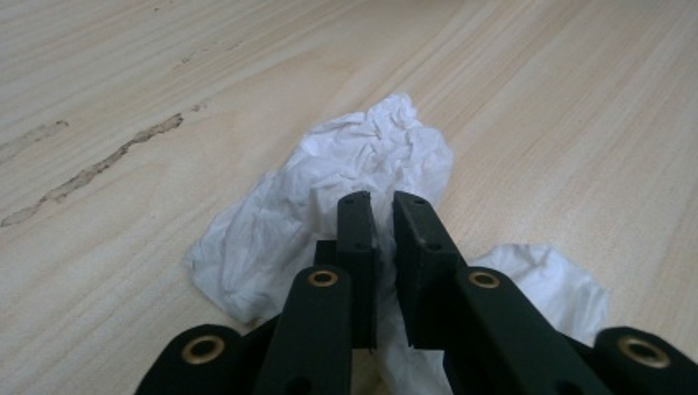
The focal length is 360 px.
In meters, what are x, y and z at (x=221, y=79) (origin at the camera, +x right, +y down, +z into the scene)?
(-0.050, -0.046, 0.139)

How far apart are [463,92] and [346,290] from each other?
0.378 ft

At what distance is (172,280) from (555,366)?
9.6 centimetres

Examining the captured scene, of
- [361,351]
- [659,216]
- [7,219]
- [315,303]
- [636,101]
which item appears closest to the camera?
[315,303]

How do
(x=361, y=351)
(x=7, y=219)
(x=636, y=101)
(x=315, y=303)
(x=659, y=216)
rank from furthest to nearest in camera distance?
(x=636, y=101) → (x=659, y=216) → (x=7, y=219) → (x=361, y=351) → (x=315, y=303)

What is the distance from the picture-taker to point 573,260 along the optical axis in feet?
0.393

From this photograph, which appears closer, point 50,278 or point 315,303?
point 315,303

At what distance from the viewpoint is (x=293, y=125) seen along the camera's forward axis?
133mm

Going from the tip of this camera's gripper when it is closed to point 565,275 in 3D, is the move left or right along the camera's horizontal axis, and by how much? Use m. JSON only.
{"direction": "right", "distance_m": 0.048}

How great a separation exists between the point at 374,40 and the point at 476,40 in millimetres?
50

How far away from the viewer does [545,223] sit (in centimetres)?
12.6

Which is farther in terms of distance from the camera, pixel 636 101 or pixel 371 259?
pixel 636 101

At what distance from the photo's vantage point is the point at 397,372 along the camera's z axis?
0.272 ft

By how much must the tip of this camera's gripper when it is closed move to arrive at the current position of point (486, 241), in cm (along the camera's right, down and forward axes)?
(3.7, 0.7, 0.7)

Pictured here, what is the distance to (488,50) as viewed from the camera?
16.5 cm

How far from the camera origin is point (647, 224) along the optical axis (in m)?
0.130

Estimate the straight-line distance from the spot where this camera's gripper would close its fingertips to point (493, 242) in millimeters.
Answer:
40

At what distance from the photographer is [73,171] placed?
0.377 ft

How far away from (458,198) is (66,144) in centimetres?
13.4

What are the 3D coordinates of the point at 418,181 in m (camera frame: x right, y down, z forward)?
(0.021, -0.005, 0.106)

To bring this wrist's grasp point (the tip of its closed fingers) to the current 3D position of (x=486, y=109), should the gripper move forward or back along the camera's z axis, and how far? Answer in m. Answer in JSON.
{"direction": "forward", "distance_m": 0.034}

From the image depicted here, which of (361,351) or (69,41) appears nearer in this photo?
(361,351)

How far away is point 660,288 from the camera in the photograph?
119mm

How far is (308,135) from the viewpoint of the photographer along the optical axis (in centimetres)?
11.5

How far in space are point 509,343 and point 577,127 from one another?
0.129 meters

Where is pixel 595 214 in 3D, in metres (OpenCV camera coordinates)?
(0.090, 0.006, 0.130)

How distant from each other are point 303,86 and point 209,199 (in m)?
0.059
